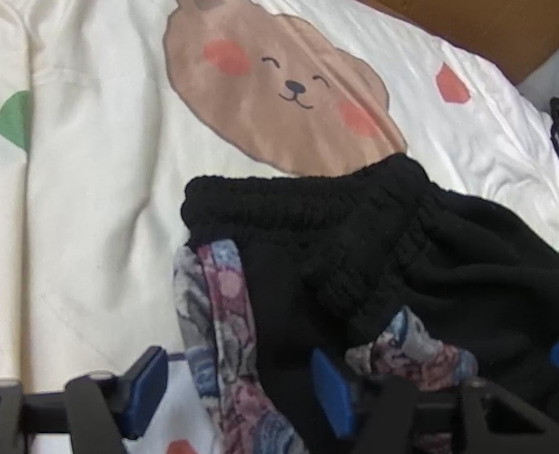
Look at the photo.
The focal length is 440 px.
**Question:** Depth of pixel 35,289 from the viewer? Use a full sentence.
**Answer:** In camera coordinates, pixel 35,289 has a depth of 17.0 cm.

**Question:** Can you estimate how far pixel 157,196 is from pixel 121,57? Use a full sentence.
**Answer:** The actual distance between pixel 121,57 and pixel 157,196 is close to 10.4 cm.

**Question:** what is distance of pixel 157,196 to the camera
Use a full sentence.
**Answer:** The estimated depth of pixel 157,196 from the camera is 22.3 cm.

**Question:** What distance separates pixel 44,157 from the camera? Use a full sentence.
**Answer:** The distance between the lens and pixel 44,157 is 19.9 cm.

**Question:** What's the z-distance of pixel 104,263 from the camera? Use a full sentence.
**Answer:** The camera is separated from pixel 104,263 by 19.1 cm.

